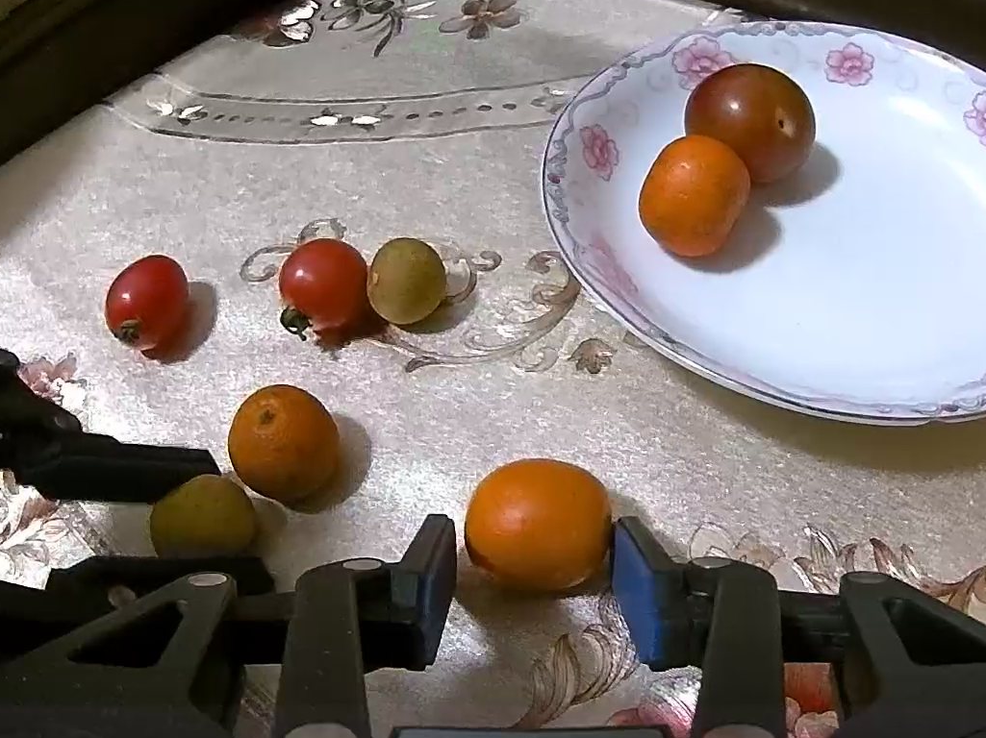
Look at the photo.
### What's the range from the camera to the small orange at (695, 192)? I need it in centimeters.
approx. 19.0cm

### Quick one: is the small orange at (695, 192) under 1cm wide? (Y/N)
N

